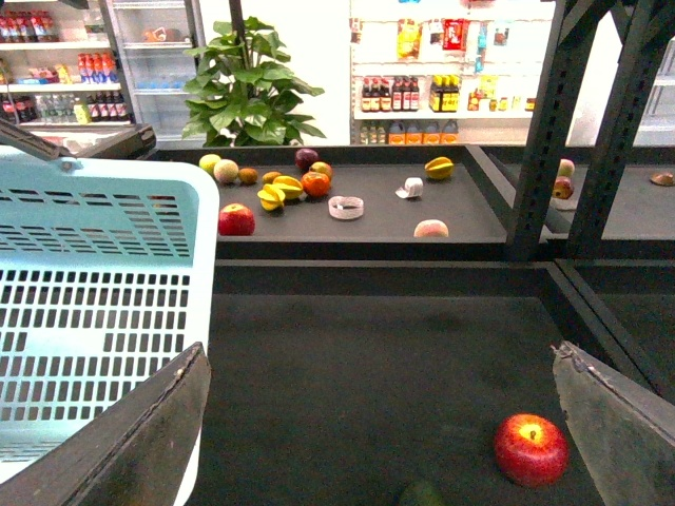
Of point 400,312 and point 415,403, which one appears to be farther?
point 400,312

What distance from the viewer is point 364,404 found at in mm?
615

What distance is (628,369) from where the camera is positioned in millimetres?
579

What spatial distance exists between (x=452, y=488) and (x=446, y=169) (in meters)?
1.048

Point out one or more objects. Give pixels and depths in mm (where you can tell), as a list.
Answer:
- back shelf (380, 226): 1105 mm
- basket (96, 317)
- red apple (529, 448): 483 mm

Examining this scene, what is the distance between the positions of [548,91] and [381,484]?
2.088 ft

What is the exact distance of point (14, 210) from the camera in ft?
1.249

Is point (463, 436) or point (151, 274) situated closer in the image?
point (151, 274)

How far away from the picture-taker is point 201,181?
34.1 centimetres

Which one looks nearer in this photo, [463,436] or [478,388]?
[463,436]

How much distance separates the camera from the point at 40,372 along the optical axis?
0.467 meters

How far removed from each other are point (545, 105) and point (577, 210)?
10.20 inches

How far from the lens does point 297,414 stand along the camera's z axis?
0.600 m

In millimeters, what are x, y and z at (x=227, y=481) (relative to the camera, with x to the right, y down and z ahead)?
(-137, 276, 515)

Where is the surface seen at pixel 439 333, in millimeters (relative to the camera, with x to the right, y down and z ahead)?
(179, 133, 741)

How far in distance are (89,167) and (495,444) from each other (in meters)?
0.530

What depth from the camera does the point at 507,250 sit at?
2.781 ft

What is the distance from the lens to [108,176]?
1.091 ft
